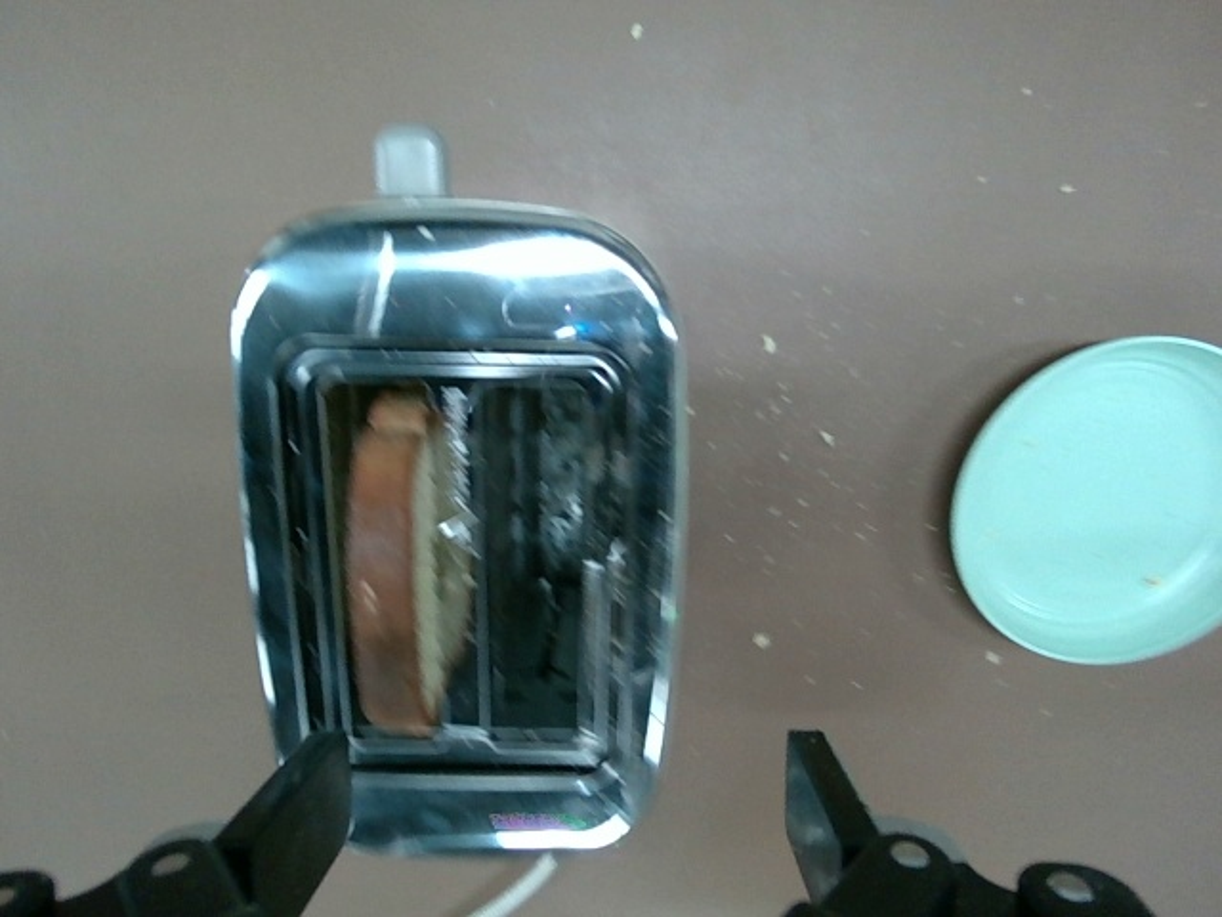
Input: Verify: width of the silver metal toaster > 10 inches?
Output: No.
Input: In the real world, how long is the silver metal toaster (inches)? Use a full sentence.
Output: Along its longest axis, the silver metal toaster measures 9.5 inches.
